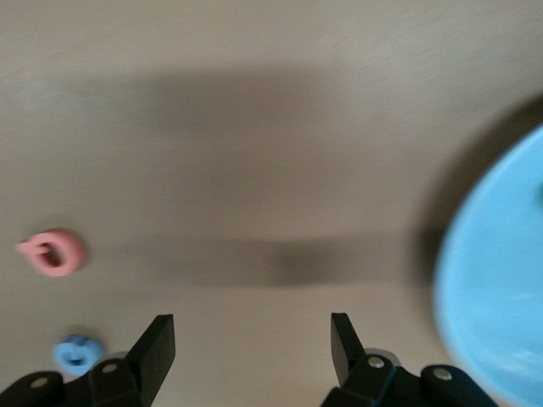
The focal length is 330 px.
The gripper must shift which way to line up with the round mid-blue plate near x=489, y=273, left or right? Right
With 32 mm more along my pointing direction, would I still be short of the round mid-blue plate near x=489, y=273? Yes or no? No
